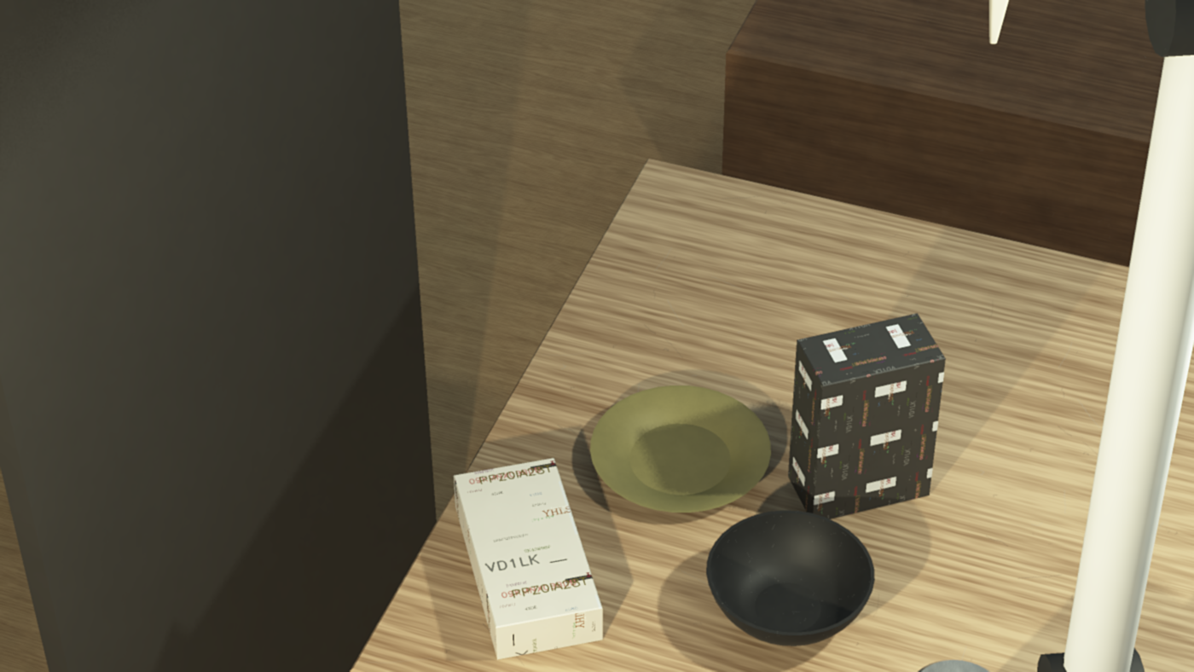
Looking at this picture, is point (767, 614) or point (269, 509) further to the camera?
point (269, 509)

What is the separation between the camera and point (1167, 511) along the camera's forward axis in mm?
2080

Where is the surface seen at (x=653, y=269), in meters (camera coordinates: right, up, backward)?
(0.053, 0.062, -2.314)

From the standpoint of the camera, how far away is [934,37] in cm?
333.6

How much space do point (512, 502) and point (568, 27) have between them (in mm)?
2047

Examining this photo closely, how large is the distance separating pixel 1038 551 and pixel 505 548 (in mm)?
440

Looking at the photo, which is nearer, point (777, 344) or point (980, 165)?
point (777, 344)

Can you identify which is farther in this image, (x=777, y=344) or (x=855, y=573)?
(x=777, y=344)

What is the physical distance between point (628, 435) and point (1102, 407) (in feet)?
1.37

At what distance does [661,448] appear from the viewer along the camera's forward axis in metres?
2.13

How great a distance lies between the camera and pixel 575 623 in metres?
1.96

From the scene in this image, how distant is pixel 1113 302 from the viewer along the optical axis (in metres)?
2.28

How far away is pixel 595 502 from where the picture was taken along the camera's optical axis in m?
2.09

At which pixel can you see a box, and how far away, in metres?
[527,559], 1.992 metres

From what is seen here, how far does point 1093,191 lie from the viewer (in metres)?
3.25

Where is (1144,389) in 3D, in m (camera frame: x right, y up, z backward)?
(0.350, -0.034, -1.591)

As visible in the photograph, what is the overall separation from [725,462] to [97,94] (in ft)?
2.01

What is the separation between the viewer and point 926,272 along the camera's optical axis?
7.573 ft
